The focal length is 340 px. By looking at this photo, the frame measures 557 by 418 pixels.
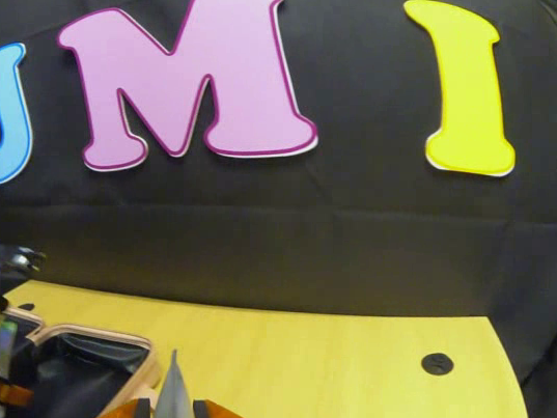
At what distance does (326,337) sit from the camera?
0.52 metres

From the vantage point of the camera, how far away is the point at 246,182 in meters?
0.48

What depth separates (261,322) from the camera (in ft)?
1.84

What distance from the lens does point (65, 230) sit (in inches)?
21.57

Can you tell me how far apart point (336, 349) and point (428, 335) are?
174 mm

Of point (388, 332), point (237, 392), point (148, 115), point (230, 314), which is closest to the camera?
point (237, 392)

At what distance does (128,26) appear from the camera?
393 mm

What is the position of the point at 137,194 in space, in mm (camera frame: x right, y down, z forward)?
(-222, -30, 499)

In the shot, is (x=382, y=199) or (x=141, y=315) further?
(x=141, y=315)

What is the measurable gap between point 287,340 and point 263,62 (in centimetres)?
47.1

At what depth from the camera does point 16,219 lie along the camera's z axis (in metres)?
0.54

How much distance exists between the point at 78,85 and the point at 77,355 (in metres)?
0.50

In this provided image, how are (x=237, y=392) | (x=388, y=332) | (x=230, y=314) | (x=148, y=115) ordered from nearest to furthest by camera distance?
(x=237, y=392)
(x=148, y=115)
(x=388, y=332)
(x=230, y=314)

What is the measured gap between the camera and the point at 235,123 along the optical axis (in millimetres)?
443

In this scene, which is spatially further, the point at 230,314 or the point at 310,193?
the point at 230,314

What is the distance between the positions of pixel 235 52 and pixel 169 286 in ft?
1.56

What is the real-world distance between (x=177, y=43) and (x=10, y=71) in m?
0.32

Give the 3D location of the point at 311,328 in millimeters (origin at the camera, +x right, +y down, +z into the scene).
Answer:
(67, 225, 543)

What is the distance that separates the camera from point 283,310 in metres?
0.58

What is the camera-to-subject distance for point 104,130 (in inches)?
17.80

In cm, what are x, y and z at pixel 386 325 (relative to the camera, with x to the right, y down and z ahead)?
(20.4, 21.6, 54.0)

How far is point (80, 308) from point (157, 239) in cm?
27.7

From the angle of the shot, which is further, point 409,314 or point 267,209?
point 409,314
